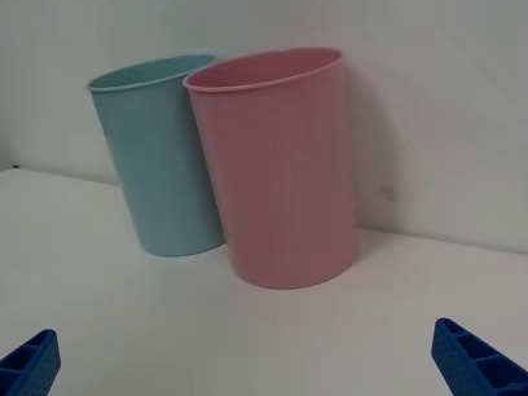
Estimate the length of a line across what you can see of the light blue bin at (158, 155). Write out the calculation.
Real size ≈ 26.2 cm
Edges: (150, 61), (160, 256)
Size in the image = √((160 − 150)² + (256 − 61)²) = 195 px
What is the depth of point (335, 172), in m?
0.503
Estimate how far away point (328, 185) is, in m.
0.499
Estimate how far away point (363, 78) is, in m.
0.545
